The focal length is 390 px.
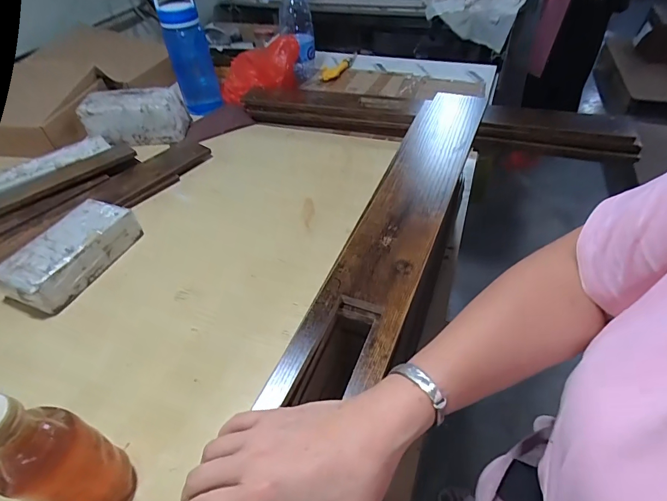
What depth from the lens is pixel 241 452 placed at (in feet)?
0.85

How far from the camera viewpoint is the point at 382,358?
1.076 feet

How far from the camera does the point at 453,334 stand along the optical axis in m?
0.30

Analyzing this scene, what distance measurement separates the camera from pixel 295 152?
92.5cm

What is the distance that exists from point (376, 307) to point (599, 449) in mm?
205

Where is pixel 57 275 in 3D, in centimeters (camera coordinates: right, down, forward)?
(-42.1, 3.9, 61.0)

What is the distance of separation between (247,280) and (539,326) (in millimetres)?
461

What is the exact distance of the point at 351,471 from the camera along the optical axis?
9.29 inches

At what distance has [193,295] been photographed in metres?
0.63

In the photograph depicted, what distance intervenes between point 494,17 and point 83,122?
61.24 inches

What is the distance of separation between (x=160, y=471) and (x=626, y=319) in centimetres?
48.3

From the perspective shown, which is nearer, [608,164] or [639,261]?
[639,261]

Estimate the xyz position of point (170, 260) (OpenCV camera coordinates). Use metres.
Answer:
(-0.280, 0.017, 0.685)

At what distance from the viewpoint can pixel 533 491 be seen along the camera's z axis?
28.9cm

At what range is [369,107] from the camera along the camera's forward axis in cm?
94.8

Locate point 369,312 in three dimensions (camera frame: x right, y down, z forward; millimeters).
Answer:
(35, 60, 378)

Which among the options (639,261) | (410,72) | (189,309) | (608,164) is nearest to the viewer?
(639,261)

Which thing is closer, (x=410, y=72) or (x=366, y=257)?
(x=366, y=257)

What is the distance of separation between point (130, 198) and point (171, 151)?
0.15 m

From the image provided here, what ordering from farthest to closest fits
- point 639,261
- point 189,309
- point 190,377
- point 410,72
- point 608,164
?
point 410,72, point 608,164, point 189,309, point 190,377, point 639,261

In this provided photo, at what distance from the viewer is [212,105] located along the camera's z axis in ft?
3.69

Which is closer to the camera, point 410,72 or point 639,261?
point 639,261

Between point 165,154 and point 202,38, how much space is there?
1.254 ft
